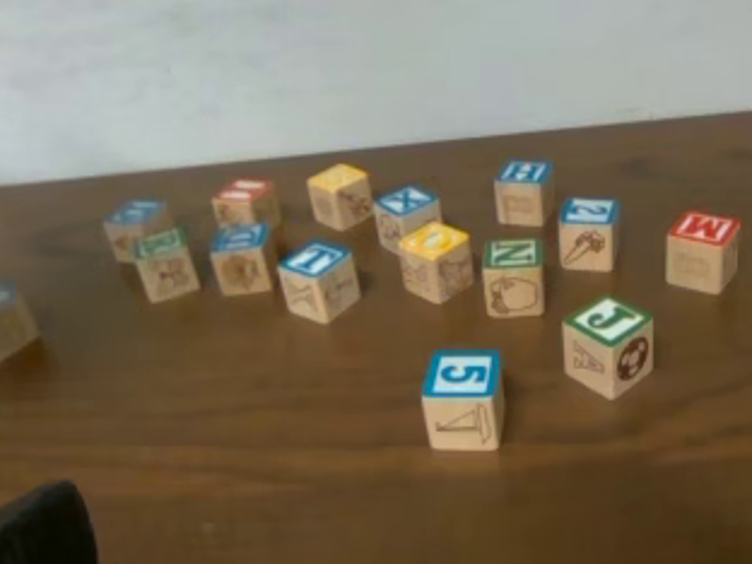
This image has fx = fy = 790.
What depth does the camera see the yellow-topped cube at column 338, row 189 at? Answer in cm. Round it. about 50 centimetres
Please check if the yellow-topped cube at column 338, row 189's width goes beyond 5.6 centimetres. no
